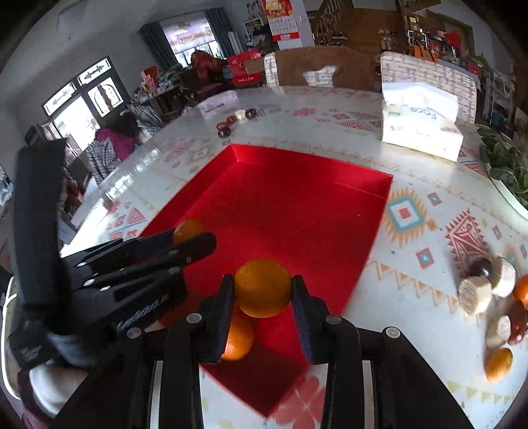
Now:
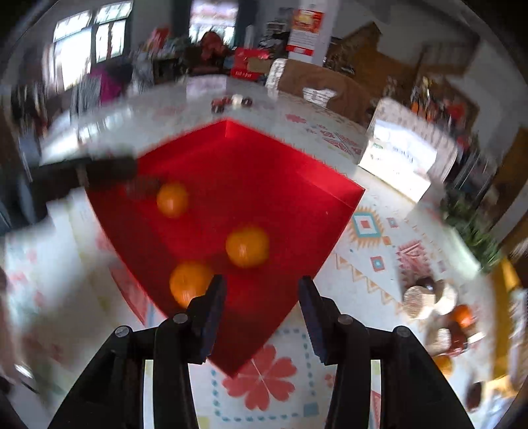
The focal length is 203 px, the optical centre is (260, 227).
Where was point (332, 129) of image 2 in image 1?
[344, 109]
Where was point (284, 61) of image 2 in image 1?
[272, 55]
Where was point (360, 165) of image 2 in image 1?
[384, 140]
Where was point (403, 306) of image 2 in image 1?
[458, 301]
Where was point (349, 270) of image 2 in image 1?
[393, 277]
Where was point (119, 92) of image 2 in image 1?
[132, 141]
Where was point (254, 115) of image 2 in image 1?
[262, 124]
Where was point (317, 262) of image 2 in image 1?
[355, 279]
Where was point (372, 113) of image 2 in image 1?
[379, 72]
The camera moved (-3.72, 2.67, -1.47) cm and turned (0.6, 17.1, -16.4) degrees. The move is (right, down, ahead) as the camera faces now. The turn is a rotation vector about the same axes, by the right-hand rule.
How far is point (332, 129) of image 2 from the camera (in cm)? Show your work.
In image 1: (344, 109)
Lens distortion: too large to triangulate
Depth by eye ~ 42.5 cm
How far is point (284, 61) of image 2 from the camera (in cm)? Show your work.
In image 1: (272, 55)
Lens distortion: too large to triangulate
Depth by eye ~ 68.7 cm
